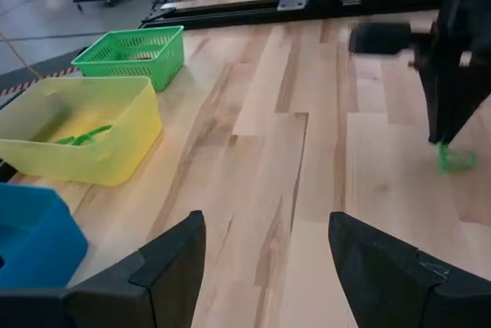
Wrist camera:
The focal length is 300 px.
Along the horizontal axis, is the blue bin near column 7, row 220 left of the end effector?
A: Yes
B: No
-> A
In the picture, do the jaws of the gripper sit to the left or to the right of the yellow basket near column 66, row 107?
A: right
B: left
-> A
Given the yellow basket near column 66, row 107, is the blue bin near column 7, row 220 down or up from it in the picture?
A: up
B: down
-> B
